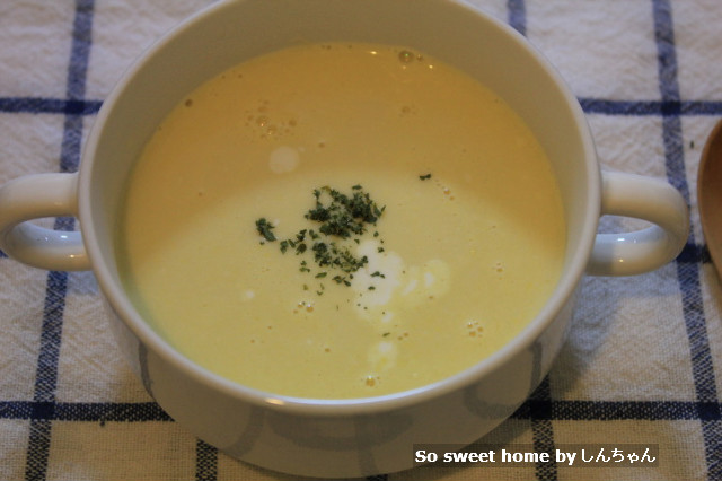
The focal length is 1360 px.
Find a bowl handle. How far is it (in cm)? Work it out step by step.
Pixel: (644, 239)
Edge pixels: (618, 274), (658, 180)
Size in pixels = √((658 - 618)² + (274 - 180)²) = 102 px
True size ≈ 2.1 cm
Distance from the camera = focal length × true size / size in pixels = 1360 × 2.1 / 102 = 28.0 cm
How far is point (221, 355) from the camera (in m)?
0.285
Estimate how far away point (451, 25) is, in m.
0.310
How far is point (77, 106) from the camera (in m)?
0.349
